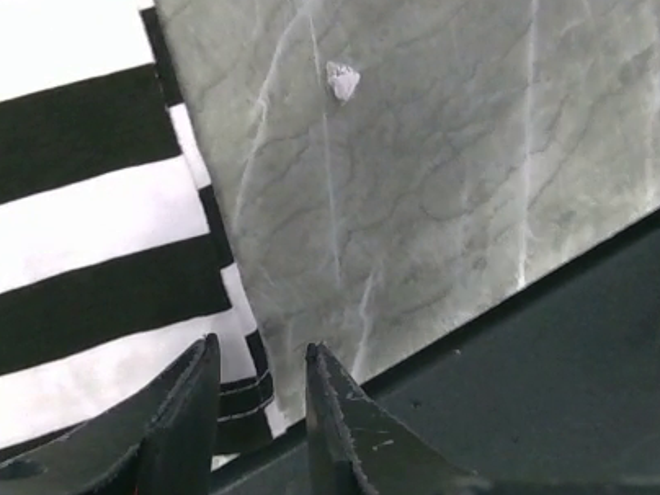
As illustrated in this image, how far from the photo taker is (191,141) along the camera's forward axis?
0.139 m

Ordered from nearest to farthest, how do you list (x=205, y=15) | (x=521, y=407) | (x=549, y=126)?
(x=205, y=15)
(x=549, y=126)
(x=521, y=407)

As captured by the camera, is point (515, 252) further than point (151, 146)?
Yes

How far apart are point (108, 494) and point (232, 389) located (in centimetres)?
10.0

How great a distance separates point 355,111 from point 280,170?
2.2 cm

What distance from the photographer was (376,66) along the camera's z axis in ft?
0.478

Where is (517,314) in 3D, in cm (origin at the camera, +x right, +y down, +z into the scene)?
(5.1, 1.9, 17.8)

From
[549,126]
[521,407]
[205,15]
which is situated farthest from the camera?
[521,407]

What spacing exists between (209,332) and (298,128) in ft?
0.174

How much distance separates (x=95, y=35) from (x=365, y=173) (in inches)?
2.60

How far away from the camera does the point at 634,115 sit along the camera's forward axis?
16.9 centimetres

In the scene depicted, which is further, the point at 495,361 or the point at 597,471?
the point at 597,471

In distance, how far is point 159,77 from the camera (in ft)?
0.437

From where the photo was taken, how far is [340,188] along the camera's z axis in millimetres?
152

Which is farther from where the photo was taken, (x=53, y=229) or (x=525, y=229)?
(x=525, y=229)

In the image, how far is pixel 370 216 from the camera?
0.157 meters

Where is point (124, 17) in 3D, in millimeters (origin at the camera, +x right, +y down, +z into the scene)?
(-41, -46, 128)

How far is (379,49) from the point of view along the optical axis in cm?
14.5

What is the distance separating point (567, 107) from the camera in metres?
0.162

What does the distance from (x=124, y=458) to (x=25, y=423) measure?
0.287 feet

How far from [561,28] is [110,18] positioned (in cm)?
10.2

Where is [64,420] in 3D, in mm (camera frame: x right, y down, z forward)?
(-65, 42, 150)

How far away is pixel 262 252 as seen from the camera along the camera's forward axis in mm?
152
